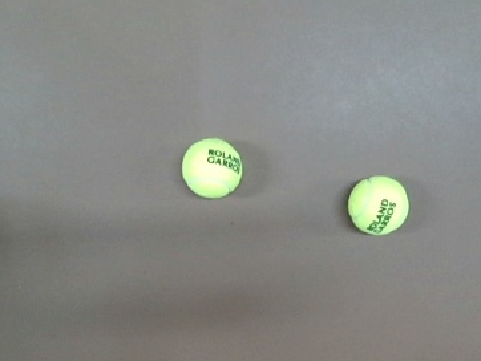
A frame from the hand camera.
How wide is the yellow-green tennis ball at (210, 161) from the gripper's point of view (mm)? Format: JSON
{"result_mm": 66}
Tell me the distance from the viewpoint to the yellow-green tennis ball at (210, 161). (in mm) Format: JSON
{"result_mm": 564}
